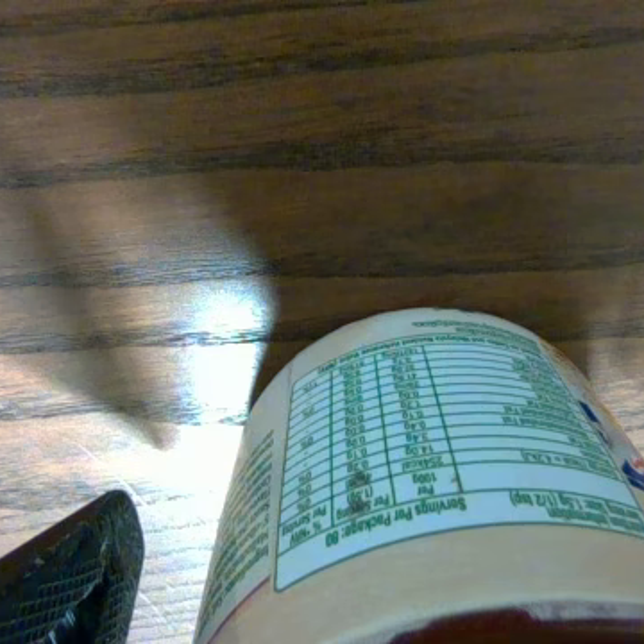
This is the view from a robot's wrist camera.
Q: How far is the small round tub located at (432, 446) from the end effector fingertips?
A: 3.3 centimetres
